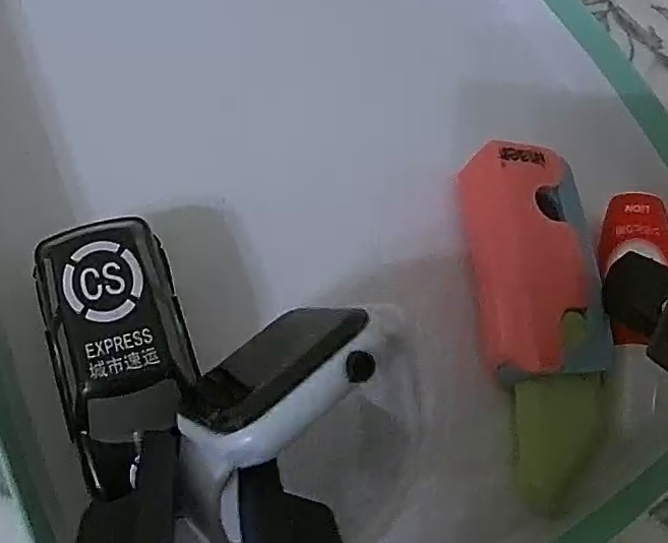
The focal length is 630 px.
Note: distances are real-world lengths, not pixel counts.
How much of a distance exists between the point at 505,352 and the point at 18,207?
141 millimetres

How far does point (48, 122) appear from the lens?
175 millimetres

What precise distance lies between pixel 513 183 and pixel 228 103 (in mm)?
92

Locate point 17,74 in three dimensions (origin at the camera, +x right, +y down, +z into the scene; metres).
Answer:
(-0.101, -0.067, 0.180)

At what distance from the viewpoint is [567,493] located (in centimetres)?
16.2

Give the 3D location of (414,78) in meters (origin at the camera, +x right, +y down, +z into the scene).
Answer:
(0.031, -0.068, 0.217)

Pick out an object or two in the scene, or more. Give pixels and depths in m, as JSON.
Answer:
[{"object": "black toy car marked CS", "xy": [106, 323], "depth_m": 0.126}]

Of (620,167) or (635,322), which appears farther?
(620,167)

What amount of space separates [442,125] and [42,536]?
175 mm

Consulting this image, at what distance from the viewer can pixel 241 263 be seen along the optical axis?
17.1 cm

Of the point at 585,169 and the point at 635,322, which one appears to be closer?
the point at 635,322

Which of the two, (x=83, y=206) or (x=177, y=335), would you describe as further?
(x=83, y=206)

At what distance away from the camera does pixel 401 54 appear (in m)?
0.221

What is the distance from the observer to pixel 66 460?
138 mm

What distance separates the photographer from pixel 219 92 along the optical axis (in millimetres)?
194

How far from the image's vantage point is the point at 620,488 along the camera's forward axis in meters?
0.172

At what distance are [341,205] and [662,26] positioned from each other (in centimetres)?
24.3

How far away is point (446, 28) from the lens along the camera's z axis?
0.234 m
